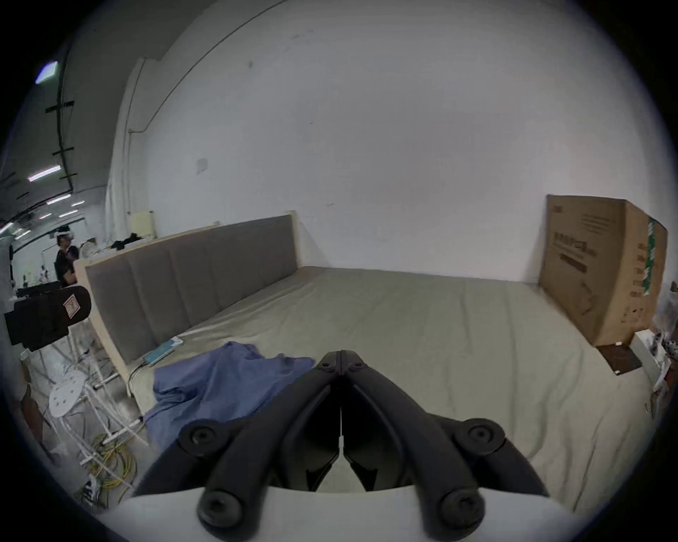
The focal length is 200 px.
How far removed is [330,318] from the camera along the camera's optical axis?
68.5 cm

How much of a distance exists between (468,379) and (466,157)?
970 millimetres

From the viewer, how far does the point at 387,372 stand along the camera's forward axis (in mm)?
429

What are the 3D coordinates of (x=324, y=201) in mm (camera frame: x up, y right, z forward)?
(422, -86, 1160)

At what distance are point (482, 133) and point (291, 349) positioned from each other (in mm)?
1256

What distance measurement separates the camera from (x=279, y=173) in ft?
3.994

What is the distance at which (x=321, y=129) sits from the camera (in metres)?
1.011

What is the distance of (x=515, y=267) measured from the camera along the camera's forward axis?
2.654 ft

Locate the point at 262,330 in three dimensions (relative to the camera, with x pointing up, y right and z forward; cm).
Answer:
(-20.0, -26.0, 63.0)

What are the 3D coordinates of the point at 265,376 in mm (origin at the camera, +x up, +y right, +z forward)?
(-238, -166, 395)

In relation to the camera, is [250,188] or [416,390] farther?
[250,188]

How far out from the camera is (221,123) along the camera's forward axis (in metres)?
1.276

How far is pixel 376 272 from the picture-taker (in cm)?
110.9

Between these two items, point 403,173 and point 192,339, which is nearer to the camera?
point 192,339

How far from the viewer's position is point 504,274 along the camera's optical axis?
84.8 cm

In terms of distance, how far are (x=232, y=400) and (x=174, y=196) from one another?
9.093ft

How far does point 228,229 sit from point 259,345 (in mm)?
544

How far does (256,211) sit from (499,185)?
1.582 meters

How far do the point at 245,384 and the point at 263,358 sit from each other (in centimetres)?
8.5

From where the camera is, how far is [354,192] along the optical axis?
107.2 centimetres

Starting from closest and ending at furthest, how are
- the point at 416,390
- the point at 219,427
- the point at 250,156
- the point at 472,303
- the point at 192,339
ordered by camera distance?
1. the point at 219,427
2. the point at 416,390
3. the point at 192,339
4. the point at 472,303
5. the point at 250,156

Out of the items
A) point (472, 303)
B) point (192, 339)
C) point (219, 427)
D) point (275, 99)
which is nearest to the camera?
point (219, 427)

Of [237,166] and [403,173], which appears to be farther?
[237,166]
